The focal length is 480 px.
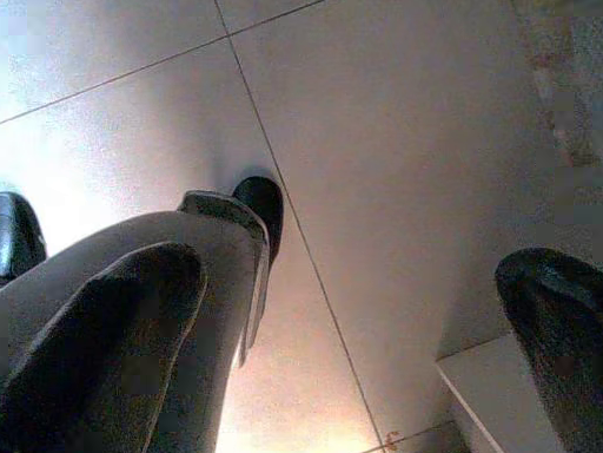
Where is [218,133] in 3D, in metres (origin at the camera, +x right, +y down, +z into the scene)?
(-0.098, -0.110, 0.567)

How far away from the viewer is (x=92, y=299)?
7.4 centimetres

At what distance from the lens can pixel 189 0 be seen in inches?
21.29

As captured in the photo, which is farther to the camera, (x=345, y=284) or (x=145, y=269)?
(x=345, y=284)

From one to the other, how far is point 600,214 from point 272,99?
0.435 m

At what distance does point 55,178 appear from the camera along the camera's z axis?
0.573 m

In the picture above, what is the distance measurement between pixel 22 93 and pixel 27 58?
41 millimetres

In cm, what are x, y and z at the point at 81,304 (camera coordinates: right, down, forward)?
(-3.3, 1.2, 7.3)

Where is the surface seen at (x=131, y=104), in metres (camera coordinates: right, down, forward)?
(-0.199, -0.143, 0.560)

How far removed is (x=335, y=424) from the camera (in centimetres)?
64.1

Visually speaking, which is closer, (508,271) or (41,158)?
(508,271)

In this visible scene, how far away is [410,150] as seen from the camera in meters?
0.576

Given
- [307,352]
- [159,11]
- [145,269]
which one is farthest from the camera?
[307,352]

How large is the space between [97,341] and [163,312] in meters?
0.018

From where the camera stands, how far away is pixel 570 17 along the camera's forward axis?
558 millimetres

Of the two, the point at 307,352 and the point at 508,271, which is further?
the point at 307,352

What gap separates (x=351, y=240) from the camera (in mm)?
595

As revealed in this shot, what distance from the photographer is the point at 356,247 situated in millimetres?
596

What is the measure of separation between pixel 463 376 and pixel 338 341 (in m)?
0.157

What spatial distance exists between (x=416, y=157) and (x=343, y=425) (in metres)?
0.364

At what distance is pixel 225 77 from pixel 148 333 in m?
0.519

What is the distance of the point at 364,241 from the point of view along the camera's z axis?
0.595m

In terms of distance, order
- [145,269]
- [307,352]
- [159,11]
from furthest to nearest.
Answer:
1. [307,352]
2. [159,11]
3. [145,269]
